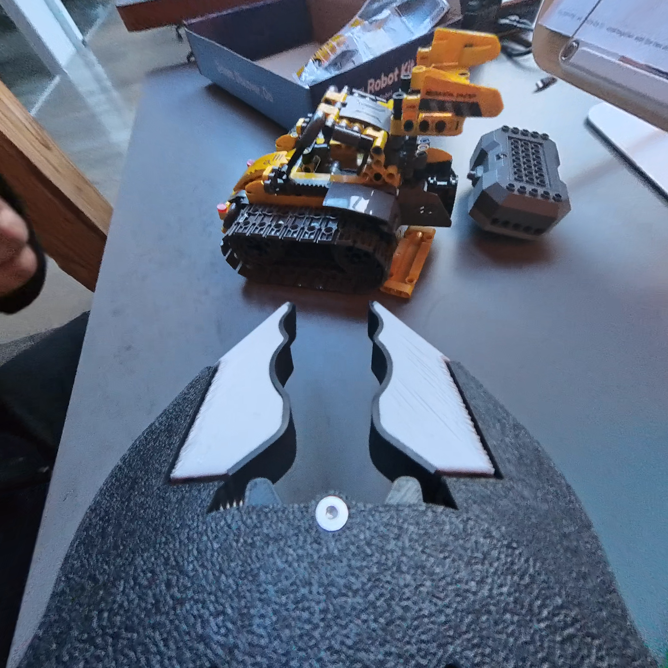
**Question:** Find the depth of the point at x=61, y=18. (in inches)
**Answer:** Approx. 130.9 inches

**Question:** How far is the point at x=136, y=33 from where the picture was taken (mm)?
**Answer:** Approx. 3502 millimetres

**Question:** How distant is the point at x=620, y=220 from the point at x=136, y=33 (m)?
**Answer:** Approx. 5.606 metres

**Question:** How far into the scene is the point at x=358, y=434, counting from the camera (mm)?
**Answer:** Approx. 165 millimetres

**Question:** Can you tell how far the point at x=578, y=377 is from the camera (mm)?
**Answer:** Approx. 168 millimetres

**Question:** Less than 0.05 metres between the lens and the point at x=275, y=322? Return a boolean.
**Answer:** False

